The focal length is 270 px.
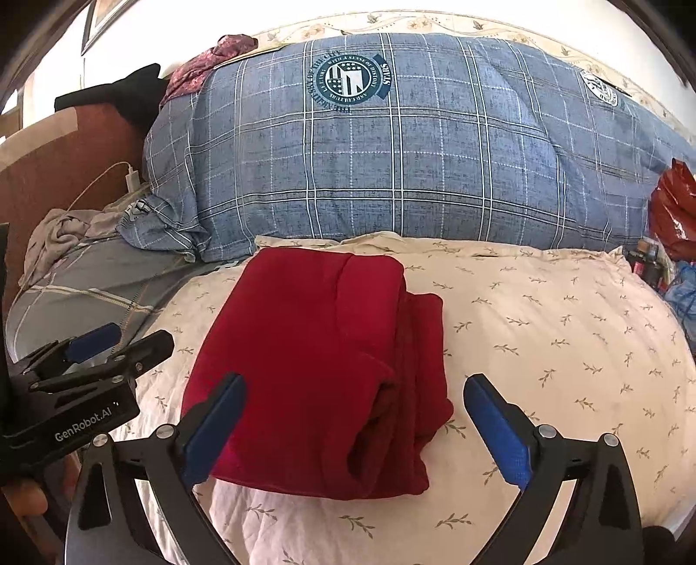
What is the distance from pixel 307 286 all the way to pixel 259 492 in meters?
0.18

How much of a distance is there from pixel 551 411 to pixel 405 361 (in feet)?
0.48

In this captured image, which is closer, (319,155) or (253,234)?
(319,155)

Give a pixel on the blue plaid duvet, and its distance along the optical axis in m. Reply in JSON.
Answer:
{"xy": [392, 174], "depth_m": 0.414}

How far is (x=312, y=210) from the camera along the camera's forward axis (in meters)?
0.45

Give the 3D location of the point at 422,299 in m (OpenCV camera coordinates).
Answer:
(0.073, 0.002, 0.275)

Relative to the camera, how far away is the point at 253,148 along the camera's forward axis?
43.3cm

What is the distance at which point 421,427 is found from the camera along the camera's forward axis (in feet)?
0.56

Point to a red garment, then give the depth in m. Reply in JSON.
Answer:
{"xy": [313, 361], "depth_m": 0.175}

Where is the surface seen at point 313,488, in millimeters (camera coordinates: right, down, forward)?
(-22, 104, 118)

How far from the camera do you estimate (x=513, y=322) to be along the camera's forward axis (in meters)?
0.26

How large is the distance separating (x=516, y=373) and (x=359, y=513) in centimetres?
18.1

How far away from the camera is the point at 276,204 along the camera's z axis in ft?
1.50

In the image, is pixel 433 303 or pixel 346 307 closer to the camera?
pixel 346 307

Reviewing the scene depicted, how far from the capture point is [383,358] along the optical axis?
0.600 feet

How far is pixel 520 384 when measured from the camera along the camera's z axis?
199mm

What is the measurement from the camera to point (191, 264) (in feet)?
1.58

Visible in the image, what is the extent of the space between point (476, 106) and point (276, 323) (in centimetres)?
47.2

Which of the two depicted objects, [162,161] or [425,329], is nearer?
[425,329]
